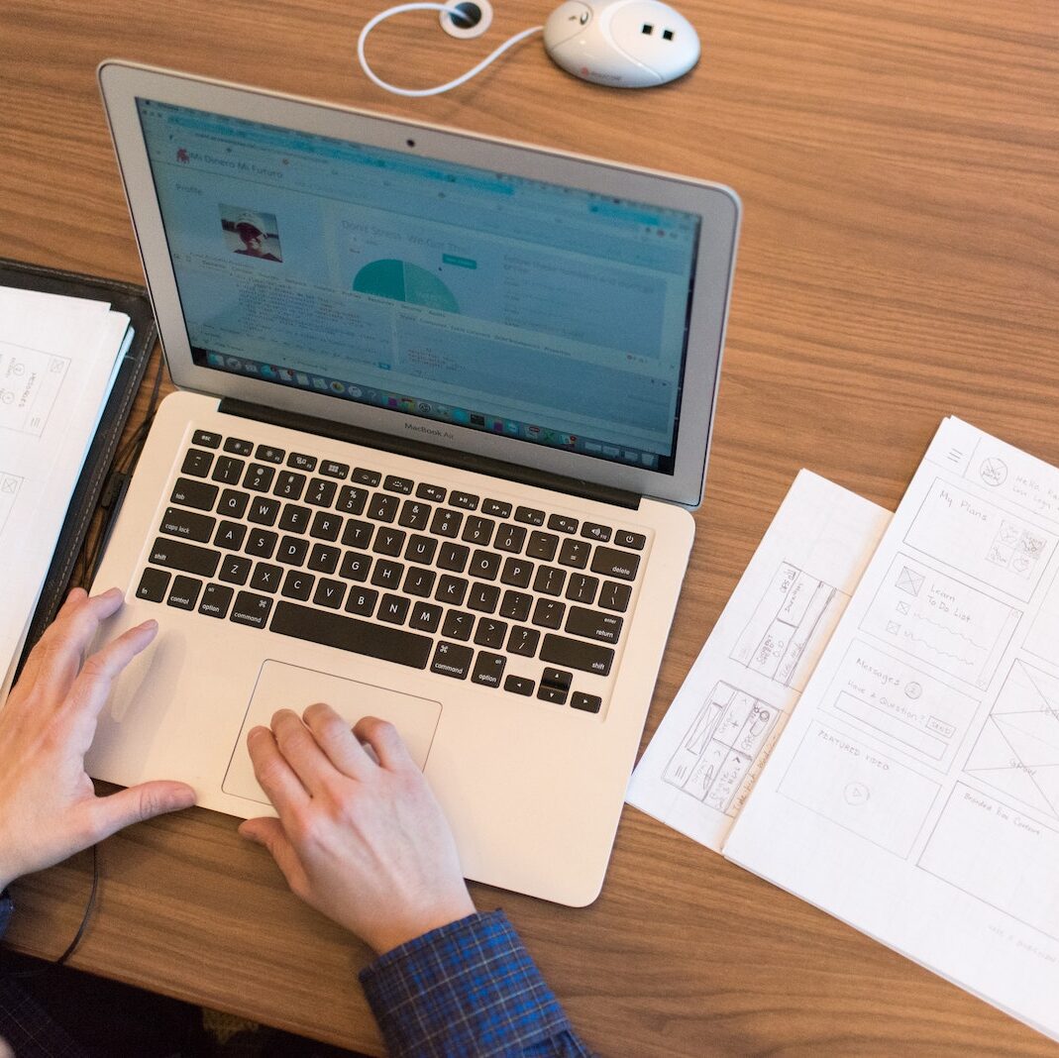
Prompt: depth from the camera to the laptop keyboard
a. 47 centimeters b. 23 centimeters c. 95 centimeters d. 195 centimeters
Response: c.

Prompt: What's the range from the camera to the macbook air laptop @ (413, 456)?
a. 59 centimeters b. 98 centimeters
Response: b.

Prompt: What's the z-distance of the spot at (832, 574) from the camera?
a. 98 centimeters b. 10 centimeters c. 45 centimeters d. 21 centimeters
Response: a.

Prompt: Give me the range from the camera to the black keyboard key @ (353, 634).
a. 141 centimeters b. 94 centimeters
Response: b.

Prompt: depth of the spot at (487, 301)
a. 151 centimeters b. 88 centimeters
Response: b.

